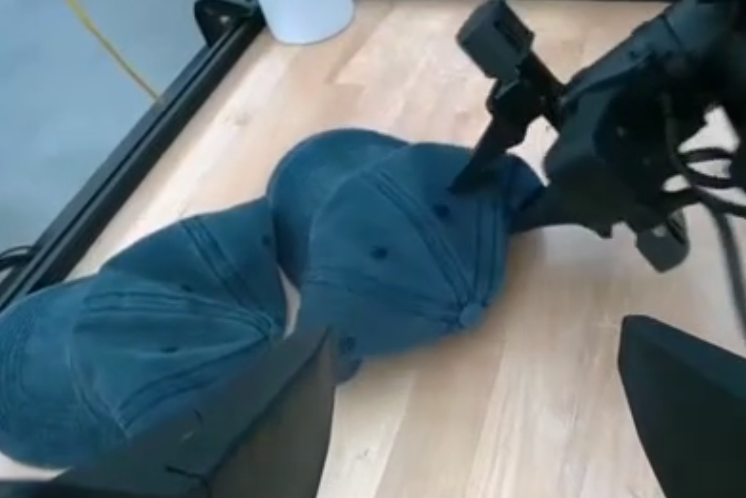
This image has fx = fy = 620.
**Question:** Is it false that the hat seen at (105, 355) sits right of the photo's centre?
Options: no | yes
**Answer:** yes

**Question:** Should a person facing the camera turn left to look at the hat seen at (105, 355)?
Options: yes | no
**Answer:** no

